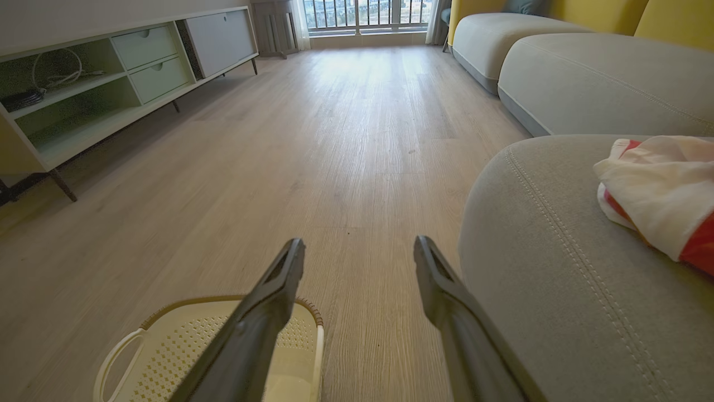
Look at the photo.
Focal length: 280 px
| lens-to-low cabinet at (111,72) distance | 47 inches |
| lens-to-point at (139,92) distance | 50 inches |
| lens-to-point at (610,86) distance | 28 inches |
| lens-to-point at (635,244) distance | 9 inches |
